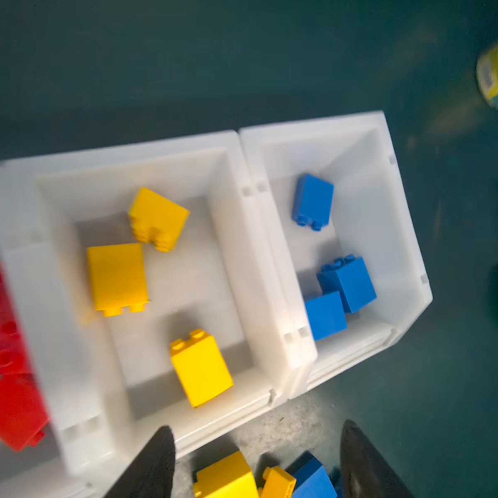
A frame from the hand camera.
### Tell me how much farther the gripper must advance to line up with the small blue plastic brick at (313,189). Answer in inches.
7.8 in

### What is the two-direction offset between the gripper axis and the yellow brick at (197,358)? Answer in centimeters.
4.0 cm to the left, 5.4 cm down

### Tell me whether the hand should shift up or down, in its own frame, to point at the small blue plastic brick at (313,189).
up

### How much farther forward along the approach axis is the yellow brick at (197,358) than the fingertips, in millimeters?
88 mm

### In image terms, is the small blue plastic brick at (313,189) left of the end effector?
no

